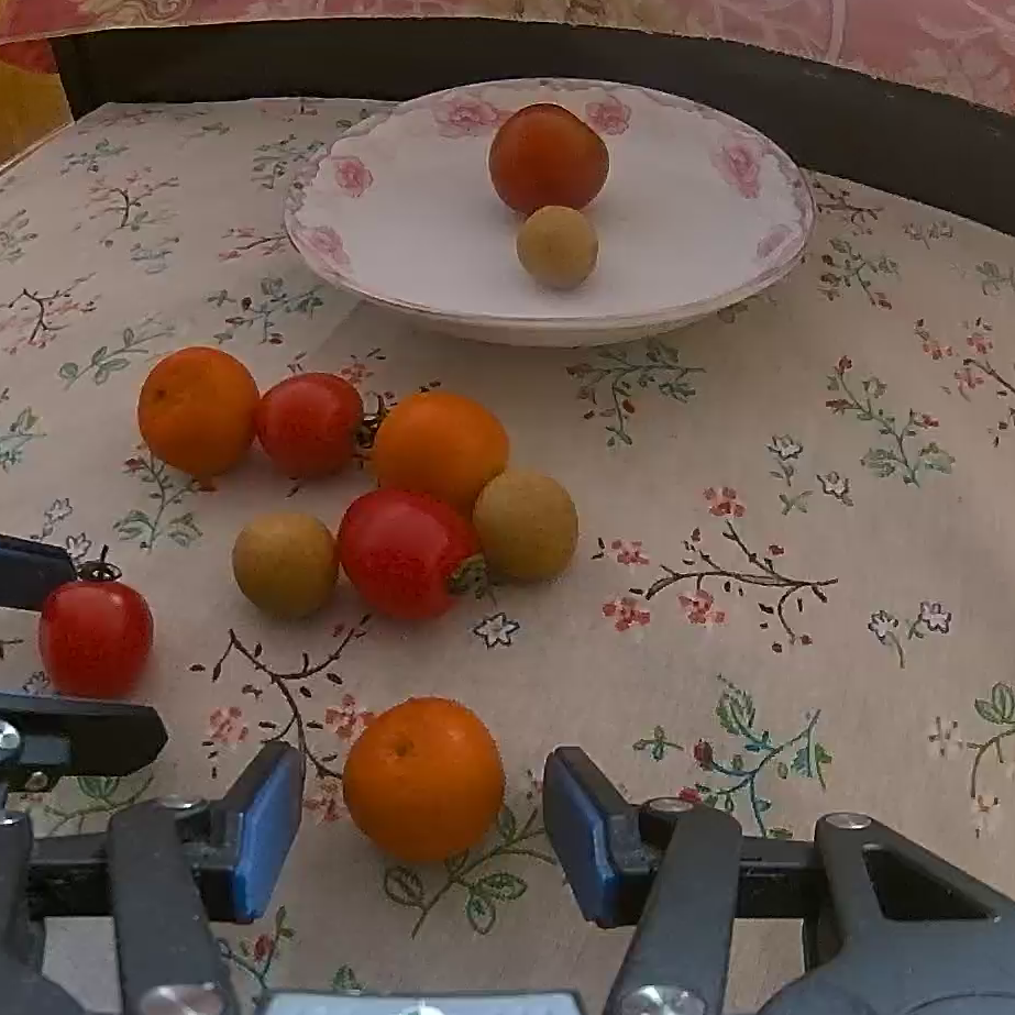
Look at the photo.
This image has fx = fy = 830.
Query: To hold on to the part of the white floral plate at (702,213) with a single half-width crop, which side should I cut away, right or left?
(A) left
(B) right
Result: (A) left
Query: Which thirds line would the floral cloth at (885,566) have to cross the centre of the frame to reach: right or left?
(A) right
(B) left
Result: (B) left
Query: To put the small tan fruit at (287,556) at the image centre by turning the camera, should the camera turn left or right?
(A) right
(B) left
Result: (B) left
